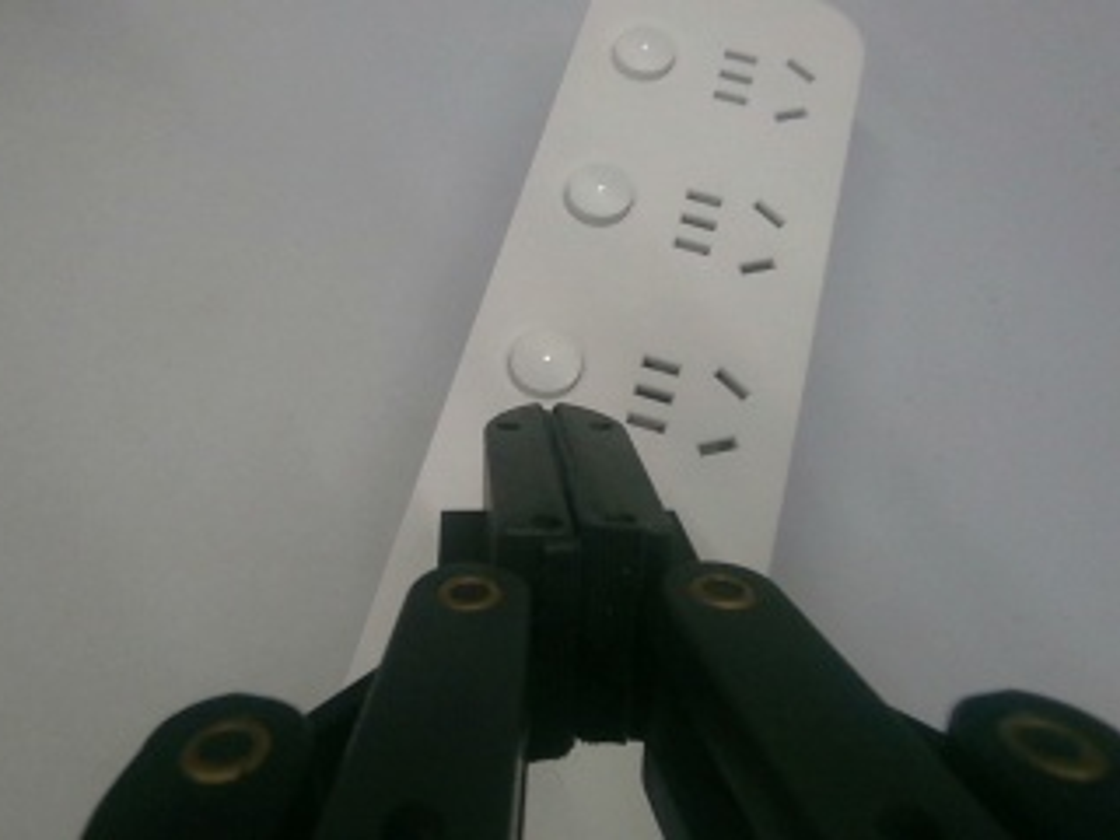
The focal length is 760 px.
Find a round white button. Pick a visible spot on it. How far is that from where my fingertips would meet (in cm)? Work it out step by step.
Where the fingertips would meet: at (524, 463), depth ~ 11.2 cm
Round white button: at (544, 358), depth ~ 15.1 cm
Ahead = object depth - fingertip depth = 15.1 - 11.2 = 3.9 cm
Right of the fingertips ~ 0.7 cm
Down from the fingertips ~ -1.9 cm
Straight-line distance = sqrt(ahead**2 + right**2 + down**2) = sqrt(3.9**2 + 0.7**2 + (-1.9)**2) = 4.4 cm
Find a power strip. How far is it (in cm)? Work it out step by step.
Position in the image: (652, 292)
Edge pixels: (485, 303), (796, 411)
Apparent span = sqrt((796 - 485)**2 + (411 - 303)**2) = 329 px
Real span ~ 6.5 cm
Depth = focal length * real span / apparent span = 760 * 6.5 / 329 = 15.0 cm
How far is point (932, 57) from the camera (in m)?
0.221
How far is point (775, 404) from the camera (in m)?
0.149
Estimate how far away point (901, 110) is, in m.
0.214
